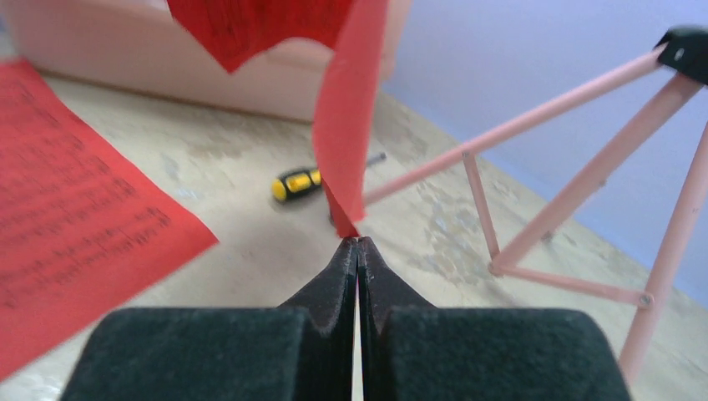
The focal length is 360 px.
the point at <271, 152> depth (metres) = 0.444
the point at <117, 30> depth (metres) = 0.361
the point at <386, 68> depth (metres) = 0.471
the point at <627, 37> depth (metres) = 0.508
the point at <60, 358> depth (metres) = 0.227
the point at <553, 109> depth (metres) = 0.279
